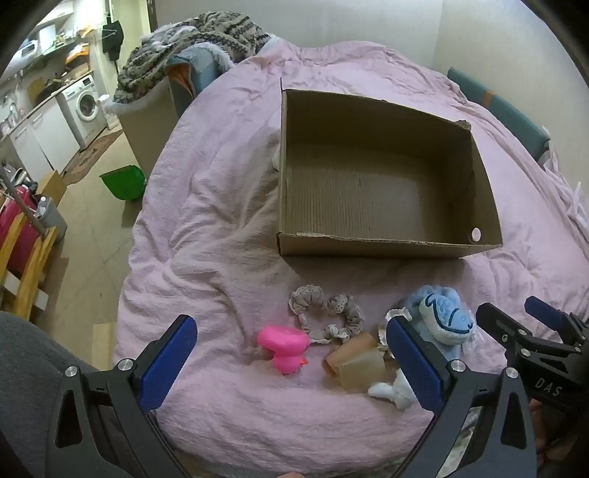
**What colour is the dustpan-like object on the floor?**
Green

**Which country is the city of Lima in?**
Peru

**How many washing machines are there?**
One

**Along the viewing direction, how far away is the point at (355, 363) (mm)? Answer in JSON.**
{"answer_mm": 180}

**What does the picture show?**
Robot grippers reach over a bed with an open cardboard box and several small items on it, with a kitchen area in the background.

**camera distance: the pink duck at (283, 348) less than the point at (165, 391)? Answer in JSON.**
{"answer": false}

